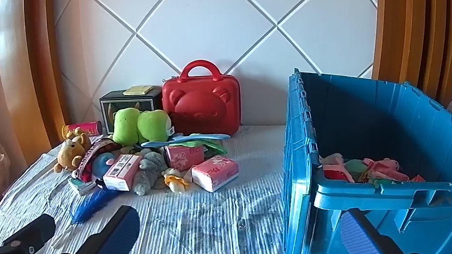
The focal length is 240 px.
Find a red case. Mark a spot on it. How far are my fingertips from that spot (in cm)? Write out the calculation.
Where the fingertips would meet: at (239, 206), depth ≈ 12.9 cm
Red case: at (203, 104), depth ≈ 88.1 cm
Ahead = object depth − fingertip depth = 88.1 − 12.9 = 75.2 cm
Right of the fingertips ≈ -12.7 cm
Down from the fingertips ≈ -16.1 cm
Distance = √(ahead² + right² + down²) = √(75.2² + (-12.7)² + (-16.1)²) = 77.9 cm
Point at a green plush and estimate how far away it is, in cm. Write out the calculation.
Location: (141, 124)
Edges: (152, 110), (156, 141)
Size in the image = √((156 − 152)² + (141 − 110)²) = 31 px
True size ≈ 10.4 cm
Depth = focal length × true size ÷ size in the image = 240 × 10.4 ÷ 31 = 80.5 cm
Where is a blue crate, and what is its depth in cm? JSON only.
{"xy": [397, 188], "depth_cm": 23.1}
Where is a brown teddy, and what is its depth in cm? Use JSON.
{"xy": [70, 154], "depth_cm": 72.1}
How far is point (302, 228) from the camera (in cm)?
29.1
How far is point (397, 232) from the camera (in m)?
0.263
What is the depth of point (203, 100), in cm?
87.7
